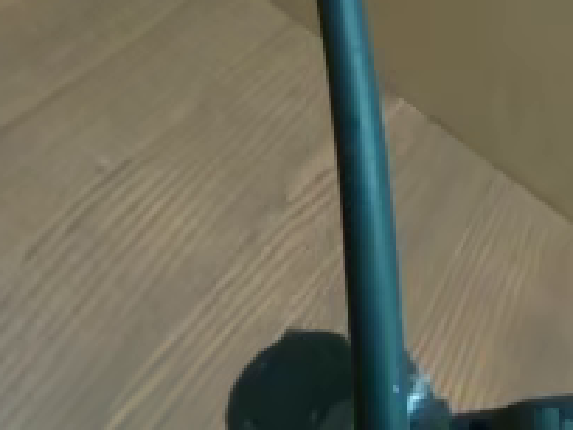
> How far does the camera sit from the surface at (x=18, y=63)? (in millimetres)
793 mm
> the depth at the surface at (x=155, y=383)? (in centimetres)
65.7 cm
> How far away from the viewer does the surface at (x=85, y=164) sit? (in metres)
0.755 m
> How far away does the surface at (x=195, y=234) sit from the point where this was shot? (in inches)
29.9 in
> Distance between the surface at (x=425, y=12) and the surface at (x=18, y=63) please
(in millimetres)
420 mm
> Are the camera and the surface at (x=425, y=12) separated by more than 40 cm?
Yes
